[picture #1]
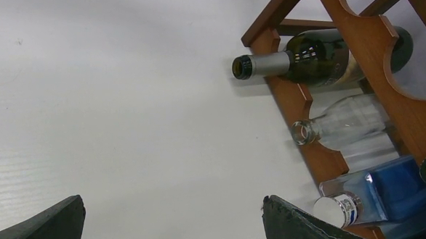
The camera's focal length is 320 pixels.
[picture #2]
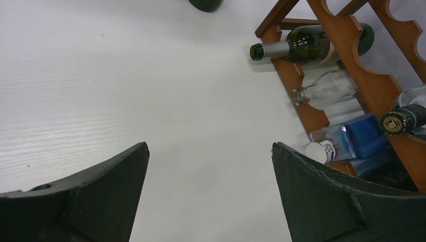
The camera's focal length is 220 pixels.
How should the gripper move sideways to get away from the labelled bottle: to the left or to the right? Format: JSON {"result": "left"}
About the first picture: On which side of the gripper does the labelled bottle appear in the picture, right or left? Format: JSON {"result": "right"}
